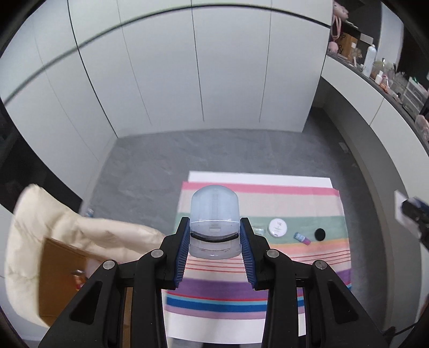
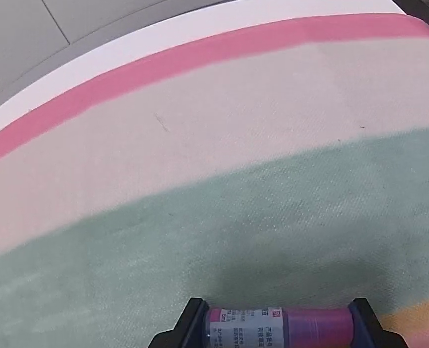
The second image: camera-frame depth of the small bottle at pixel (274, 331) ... 0.09 metres
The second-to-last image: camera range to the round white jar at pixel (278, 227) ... 0.45 metres
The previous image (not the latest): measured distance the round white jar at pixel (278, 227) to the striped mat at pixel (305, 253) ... 0.13 metres
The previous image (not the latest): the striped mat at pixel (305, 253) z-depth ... 0.41 metres
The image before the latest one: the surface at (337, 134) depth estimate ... 1.41 metres
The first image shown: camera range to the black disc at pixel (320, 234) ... 0.43 metres
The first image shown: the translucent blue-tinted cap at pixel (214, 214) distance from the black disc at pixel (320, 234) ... 0.49 metres
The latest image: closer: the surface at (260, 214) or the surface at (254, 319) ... The surface at (254, 319)
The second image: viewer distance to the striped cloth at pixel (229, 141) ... 0.16 metres
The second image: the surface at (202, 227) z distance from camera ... 0.14 metres
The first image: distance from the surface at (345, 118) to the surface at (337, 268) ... 1.72 metres
